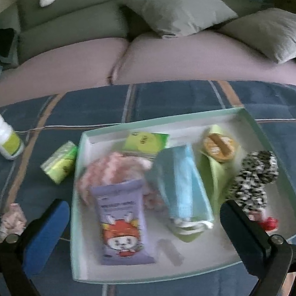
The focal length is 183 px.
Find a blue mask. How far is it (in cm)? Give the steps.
Location: (181, 190)
Endpoints: (160, 198), (203, 184)
Apparent size = √((203 − 160)² + (198 − 184)²) = 45 px
Physical size ≈ 4.8 cm
Depth = focal length × physical size / apparent size = 183 × 4.8 / 45 = 19.5 cm
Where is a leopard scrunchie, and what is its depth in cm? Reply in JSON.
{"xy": [254, 175], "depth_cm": 19.9}
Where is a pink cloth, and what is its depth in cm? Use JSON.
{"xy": [109, 171], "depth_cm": 23.3}
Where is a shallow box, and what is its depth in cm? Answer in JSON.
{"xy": [285, 175], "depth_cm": 19.7}
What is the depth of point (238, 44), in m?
0.530
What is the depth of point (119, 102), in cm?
38.3
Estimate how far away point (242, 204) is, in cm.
18.8
